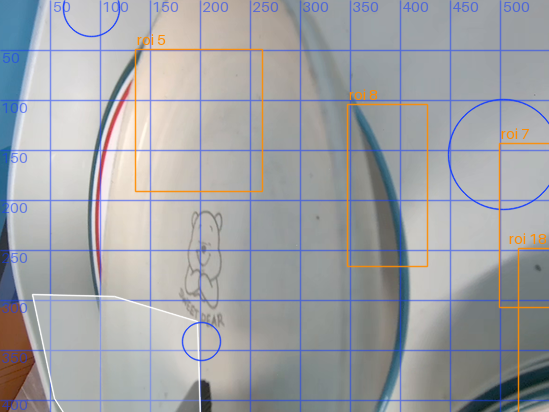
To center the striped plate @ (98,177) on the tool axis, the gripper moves 0.104 m left and 0.016 m up.
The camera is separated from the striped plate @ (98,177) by 0.205 m.
